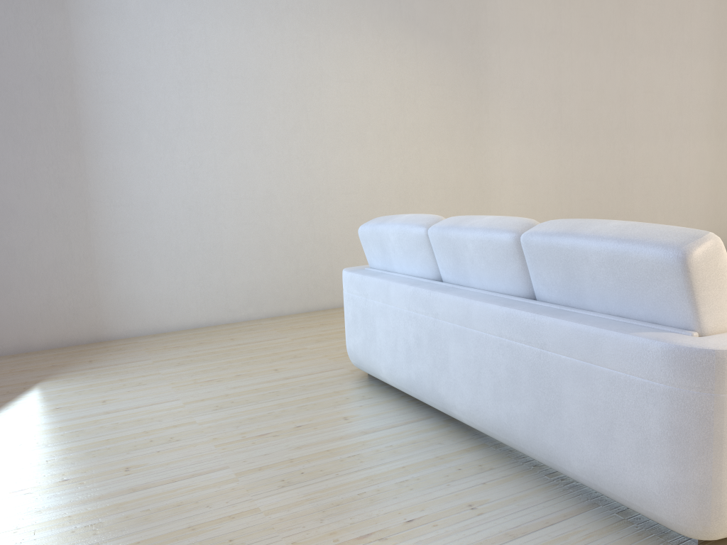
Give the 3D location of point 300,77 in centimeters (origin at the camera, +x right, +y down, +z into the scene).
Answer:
(-49, -152, 492)

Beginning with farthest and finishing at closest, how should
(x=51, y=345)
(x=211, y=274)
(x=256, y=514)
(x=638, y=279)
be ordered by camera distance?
(x=211, y=274) > (x=51, y=345) > (x=256, y=514) > (x=638, y=279)

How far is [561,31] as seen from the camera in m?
6.08

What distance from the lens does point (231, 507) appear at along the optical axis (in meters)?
2.01

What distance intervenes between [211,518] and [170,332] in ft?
9.41

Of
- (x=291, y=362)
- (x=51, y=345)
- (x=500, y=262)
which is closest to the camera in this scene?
(x=500, y=262)

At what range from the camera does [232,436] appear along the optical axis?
260 cm

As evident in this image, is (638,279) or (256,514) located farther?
(256,514)

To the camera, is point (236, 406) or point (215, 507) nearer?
point (215, 507)

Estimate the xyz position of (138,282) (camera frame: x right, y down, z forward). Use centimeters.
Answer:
(-161, 7, 452)

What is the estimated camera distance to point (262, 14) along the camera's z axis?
4734 millimetres

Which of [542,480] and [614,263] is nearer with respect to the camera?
[614,263]

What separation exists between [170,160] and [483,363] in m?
3.12

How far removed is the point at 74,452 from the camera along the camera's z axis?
8.25 feet

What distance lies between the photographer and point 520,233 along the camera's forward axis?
7.13 feet

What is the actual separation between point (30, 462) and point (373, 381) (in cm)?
157

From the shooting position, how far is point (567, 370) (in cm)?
190

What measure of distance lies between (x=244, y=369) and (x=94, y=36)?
8.22 feet

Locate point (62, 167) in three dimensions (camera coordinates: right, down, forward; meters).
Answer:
(-2.02, -0.70, 4.22)

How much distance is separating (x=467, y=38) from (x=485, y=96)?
535mm

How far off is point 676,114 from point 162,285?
5752 millimetres

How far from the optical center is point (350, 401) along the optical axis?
2956 mm

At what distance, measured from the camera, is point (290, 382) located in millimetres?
3296
